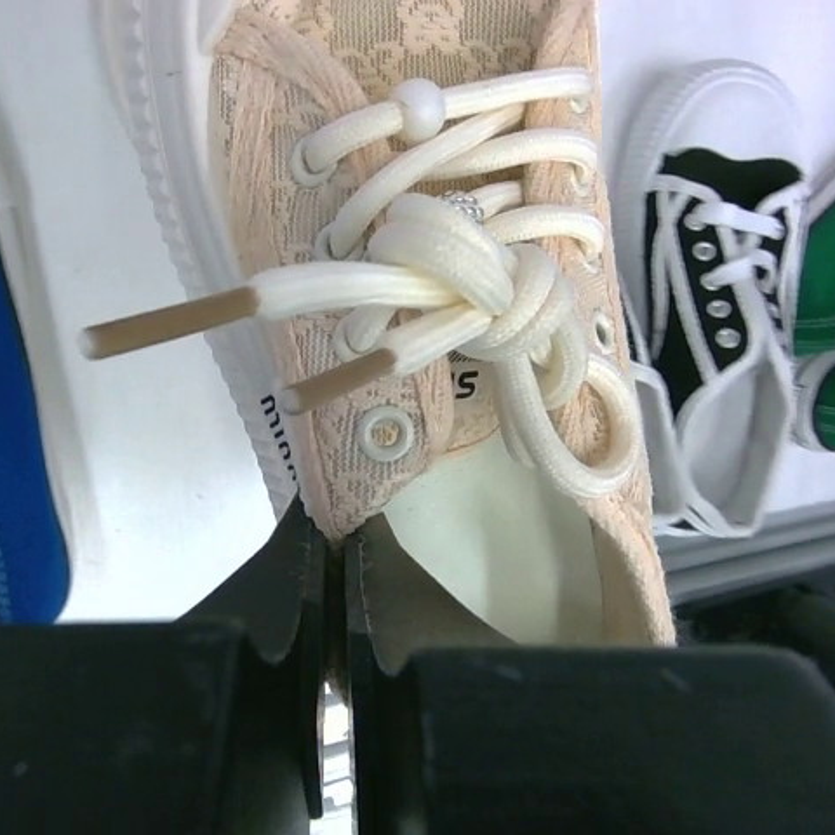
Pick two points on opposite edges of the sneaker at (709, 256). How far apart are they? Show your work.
Actual size ≈ 22.8 cm
Edges: (709, 63), (709, 529)
Size in the image = 529 - 63 = 466 px
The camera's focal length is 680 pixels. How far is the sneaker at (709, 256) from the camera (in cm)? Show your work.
Depth = focal length · actual size / size in the image = 680 · 22.8 / 466 = 33.3 cm
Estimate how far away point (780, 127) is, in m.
0.34
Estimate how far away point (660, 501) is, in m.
0.31
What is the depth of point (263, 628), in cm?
7.4
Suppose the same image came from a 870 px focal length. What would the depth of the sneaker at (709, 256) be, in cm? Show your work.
Depth = focal length · actual size / size in the image = 870 · 22.8 / 466 = 42.6 cm
